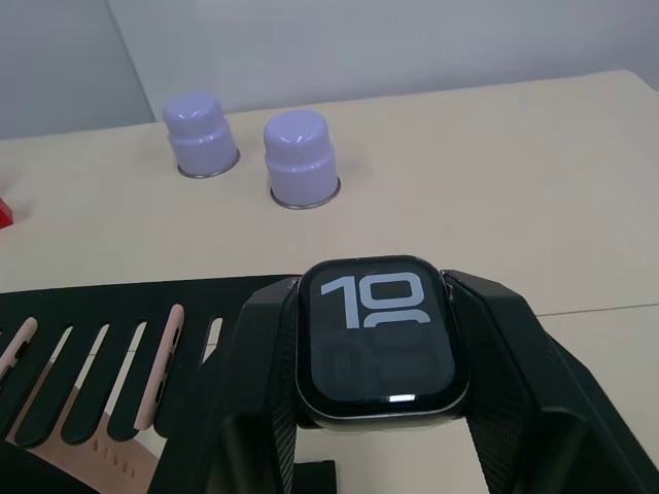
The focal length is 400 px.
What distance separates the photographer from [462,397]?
0.076 m

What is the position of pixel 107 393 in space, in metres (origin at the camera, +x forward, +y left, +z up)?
(0.104, 0.057, -0.037)

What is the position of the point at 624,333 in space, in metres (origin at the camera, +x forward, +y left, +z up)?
(0.282, -0.207, -0.060)

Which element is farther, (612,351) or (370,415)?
(612,351)

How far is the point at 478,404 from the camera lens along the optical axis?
0.244ft

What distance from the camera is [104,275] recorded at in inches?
14.74

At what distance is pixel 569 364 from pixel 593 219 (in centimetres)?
37.0

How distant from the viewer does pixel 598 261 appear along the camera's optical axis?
0.331 m

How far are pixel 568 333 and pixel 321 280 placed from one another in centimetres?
26.2

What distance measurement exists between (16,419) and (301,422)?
0.078 metres

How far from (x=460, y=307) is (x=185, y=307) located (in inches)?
2.76

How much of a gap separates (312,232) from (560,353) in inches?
13.16

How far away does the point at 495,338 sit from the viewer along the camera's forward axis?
0.067m

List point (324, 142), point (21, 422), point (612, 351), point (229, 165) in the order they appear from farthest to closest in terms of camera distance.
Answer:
point (229, 165)
point (324, 142)
point (612, 351)
point (21, 422)

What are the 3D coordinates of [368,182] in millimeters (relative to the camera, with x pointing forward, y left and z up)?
(440, -42, 71)

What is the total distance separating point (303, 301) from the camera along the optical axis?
9.1 centimetres

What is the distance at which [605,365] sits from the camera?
0.266m

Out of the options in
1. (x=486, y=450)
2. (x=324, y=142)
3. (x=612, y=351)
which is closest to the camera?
(x=486, y=450)

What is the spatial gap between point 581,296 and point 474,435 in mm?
283

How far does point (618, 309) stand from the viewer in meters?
0.298

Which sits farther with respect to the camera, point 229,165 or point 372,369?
point 229,165

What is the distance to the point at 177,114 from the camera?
45.3 cm
